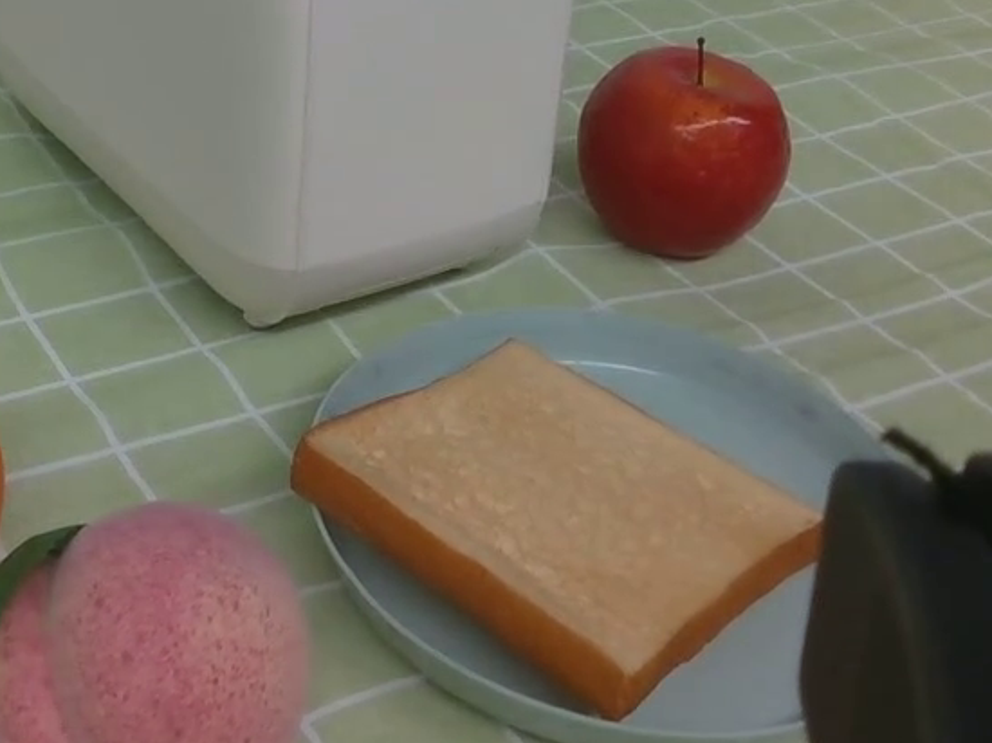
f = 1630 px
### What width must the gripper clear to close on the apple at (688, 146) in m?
0.080 meters.

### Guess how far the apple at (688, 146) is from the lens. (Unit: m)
0.601 meters.

